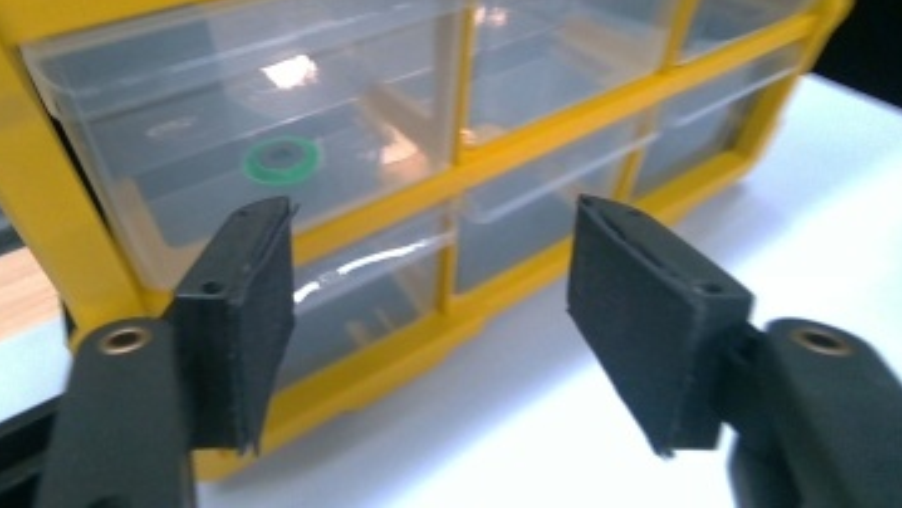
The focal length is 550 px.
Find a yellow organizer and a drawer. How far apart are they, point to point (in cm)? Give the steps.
Yellow organizer: at (428, 66), depth ≈ 17.2 cm
Drawer: at (232, 101), depth ≈ 14.0 cm
Offset across the image ≈ 5.6 cm
Depth offset = 17.2 - 14.0 = 3.2 cm
Total distance = √(offset across the image² + depth offset²) = √(5.6² + 3.2²) = 6.4 cm
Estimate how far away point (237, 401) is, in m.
0.074
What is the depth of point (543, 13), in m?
0.192
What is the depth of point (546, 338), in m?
0.289
